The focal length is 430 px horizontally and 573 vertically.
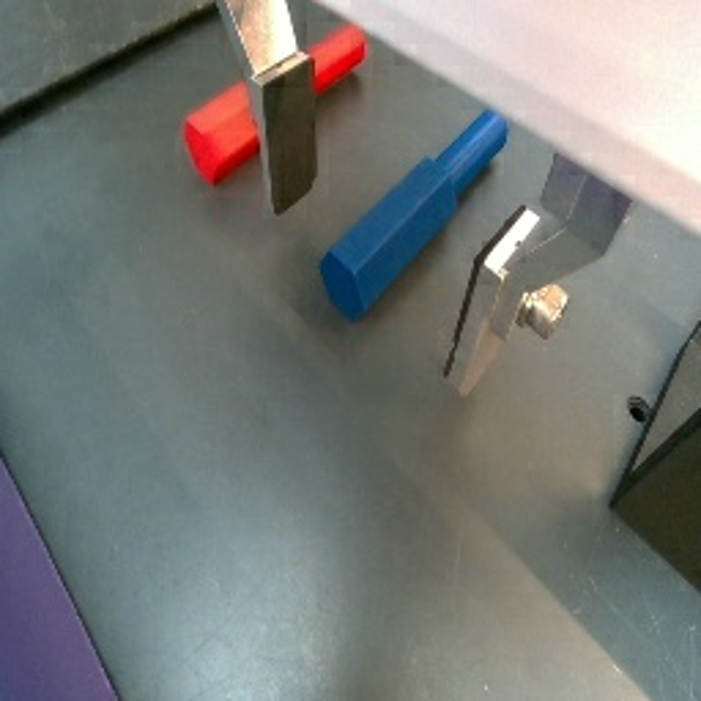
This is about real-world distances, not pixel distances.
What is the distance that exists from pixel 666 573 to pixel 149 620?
0.142 m

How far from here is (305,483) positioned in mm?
130

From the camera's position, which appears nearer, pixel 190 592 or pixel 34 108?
pixel 190 592

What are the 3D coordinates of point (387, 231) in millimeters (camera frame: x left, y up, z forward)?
(-16, 32, 149)

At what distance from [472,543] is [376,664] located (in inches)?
1.44

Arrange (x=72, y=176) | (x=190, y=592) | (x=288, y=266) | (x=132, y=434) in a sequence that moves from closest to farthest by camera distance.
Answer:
(x=190, y=592), (x=132, y=434), (x=288, y=266), (x=72, y=176)

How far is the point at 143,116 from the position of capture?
0.214 meters

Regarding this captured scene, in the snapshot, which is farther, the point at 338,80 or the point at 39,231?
the point at 338,80

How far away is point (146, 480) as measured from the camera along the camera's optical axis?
0.427ft

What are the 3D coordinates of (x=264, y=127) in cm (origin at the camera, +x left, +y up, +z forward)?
(2.7, 5.8, 14.6)

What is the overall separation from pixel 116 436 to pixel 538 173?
7.48 inches

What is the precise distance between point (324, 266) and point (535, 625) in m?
0.104

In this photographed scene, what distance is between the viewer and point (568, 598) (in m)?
0.116

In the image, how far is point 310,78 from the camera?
147 mm

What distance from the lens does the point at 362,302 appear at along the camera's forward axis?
0.477ft

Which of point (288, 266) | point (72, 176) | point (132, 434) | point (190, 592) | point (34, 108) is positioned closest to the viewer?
point (190, 592)

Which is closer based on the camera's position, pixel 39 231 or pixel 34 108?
pixel 39 231

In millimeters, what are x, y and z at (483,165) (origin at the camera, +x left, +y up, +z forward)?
(-60, 60, 182)

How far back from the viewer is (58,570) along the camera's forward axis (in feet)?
0.389

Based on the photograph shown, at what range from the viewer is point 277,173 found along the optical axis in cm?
16.1

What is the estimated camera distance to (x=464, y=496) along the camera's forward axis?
128mm

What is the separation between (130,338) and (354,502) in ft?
0.302

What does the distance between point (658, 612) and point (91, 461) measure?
0.546ft
